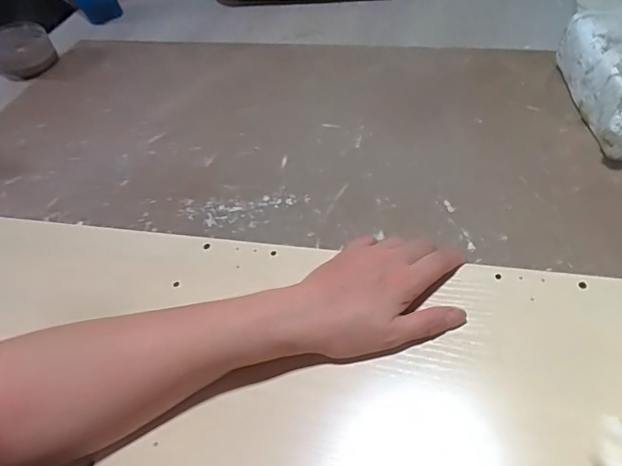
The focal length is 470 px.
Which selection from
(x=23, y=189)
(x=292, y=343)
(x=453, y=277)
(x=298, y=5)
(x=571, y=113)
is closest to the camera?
(x=292, y=343)

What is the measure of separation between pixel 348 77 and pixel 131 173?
395mm

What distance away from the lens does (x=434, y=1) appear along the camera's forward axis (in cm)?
89.9

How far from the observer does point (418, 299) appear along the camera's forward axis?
352mm

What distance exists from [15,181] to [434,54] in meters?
0.72

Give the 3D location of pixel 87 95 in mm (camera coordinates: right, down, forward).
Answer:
(-421, -269, 976)

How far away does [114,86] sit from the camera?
969mm

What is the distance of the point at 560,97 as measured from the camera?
671mm

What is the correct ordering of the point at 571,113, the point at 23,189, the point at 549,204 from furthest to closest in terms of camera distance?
the point at 23,189 → the point at 571,113 → the point at 549,204

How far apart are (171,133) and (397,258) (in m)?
0.58

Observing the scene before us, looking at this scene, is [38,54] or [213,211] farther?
[38,54]

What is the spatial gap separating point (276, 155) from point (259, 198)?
3.46 inches

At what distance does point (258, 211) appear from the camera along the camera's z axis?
660 mm

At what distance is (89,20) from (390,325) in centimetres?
124.6

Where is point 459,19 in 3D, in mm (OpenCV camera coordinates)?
(300, -433, 886)

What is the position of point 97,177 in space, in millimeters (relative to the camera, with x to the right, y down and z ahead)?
(-319, -88, 779)

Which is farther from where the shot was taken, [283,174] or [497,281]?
[283,174]

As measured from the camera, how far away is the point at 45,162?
850mm

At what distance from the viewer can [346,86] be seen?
81.4cm

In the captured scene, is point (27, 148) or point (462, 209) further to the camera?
point (27, 148)

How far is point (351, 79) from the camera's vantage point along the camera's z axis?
83.0 cm

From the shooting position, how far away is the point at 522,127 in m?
0.64

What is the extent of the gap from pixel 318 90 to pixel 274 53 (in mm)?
150
